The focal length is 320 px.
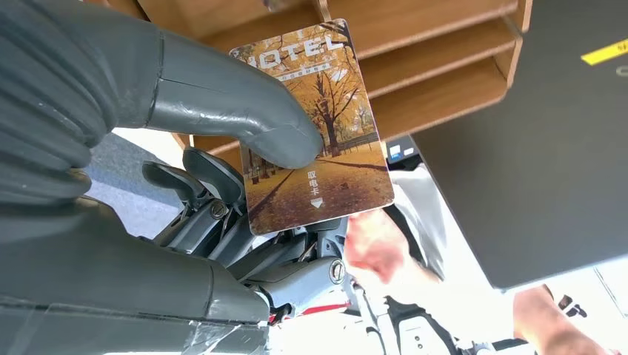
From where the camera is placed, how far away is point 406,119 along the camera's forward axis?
205 millimetres

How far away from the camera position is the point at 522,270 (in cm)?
17.9

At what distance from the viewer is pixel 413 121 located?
8.04 inches

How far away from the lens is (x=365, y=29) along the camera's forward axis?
0.180 meters

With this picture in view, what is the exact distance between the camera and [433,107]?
0.205 m

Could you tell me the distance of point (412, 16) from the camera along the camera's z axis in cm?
17.9

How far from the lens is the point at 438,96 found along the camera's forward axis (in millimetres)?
206

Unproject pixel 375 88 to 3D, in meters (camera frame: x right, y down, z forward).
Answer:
(0.038, -0.056, 0.189)

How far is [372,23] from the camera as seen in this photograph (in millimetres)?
180

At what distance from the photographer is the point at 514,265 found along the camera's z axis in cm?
18.2
